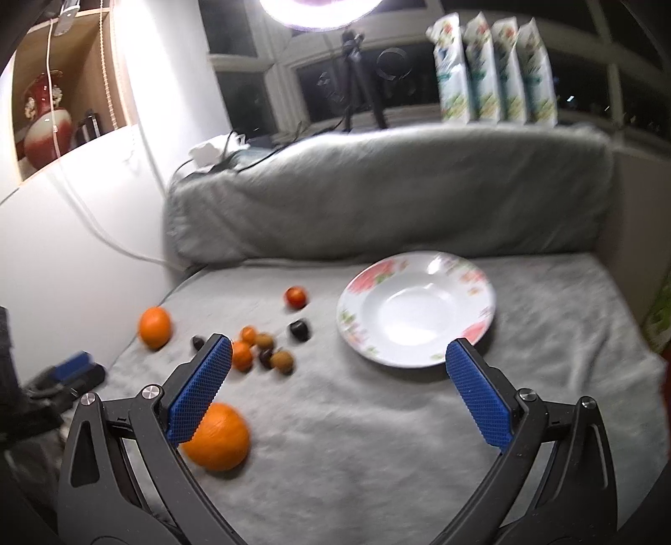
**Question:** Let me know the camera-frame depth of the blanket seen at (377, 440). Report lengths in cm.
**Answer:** That's 18.3 centimeters.

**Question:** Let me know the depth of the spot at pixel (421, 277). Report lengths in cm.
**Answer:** That's 33.3 centimeters.

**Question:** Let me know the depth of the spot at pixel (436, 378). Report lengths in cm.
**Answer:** That's 22.1 centimeters.

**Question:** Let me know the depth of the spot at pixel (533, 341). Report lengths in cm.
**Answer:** That's 21.1 centimeters.

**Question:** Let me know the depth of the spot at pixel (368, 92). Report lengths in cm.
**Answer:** That's 36.2 centimeters.

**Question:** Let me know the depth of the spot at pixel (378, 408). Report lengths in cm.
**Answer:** That's 21.2 centimeters.

